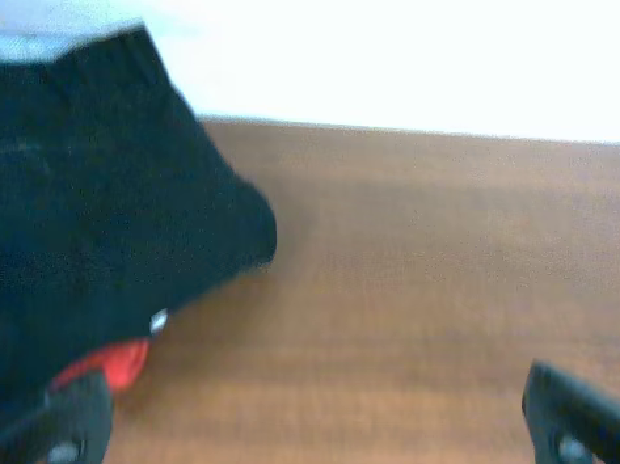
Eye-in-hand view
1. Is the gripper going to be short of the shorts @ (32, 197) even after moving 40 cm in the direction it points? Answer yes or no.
no
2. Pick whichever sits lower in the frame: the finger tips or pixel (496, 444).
pixel (496, 444)
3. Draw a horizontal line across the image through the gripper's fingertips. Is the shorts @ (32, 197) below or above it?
above
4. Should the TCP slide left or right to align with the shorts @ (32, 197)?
left
